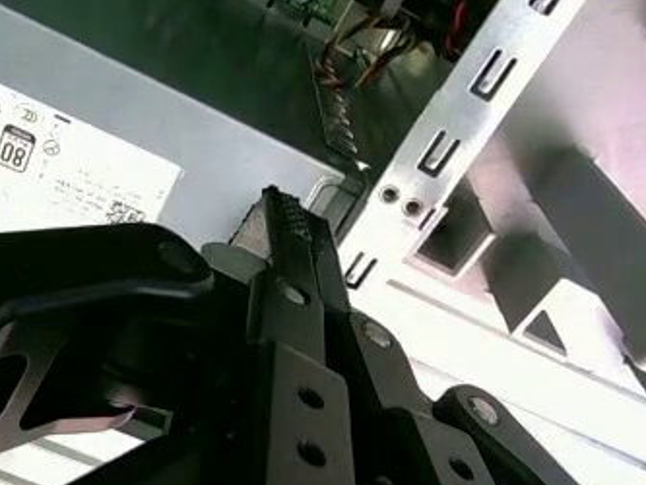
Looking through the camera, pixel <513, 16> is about 17.8 cm away.
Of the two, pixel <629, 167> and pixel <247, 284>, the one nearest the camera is pixel <247, 284>.
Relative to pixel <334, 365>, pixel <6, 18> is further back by 6.0 cm.
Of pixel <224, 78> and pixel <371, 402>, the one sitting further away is pixel <224, 78>.
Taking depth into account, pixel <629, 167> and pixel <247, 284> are 30.2 cm apart.
